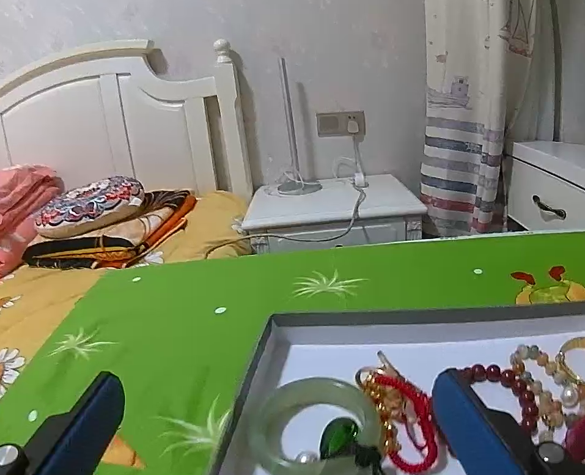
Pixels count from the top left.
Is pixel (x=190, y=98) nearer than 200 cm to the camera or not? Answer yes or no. yes
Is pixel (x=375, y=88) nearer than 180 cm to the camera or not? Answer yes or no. yes
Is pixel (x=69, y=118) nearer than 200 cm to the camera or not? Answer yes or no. yes
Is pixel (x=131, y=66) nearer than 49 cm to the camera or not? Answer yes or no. no
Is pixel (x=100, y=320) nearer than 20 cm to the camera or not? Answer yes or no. no
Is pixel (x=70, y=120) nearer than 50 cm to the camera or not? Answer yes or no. no
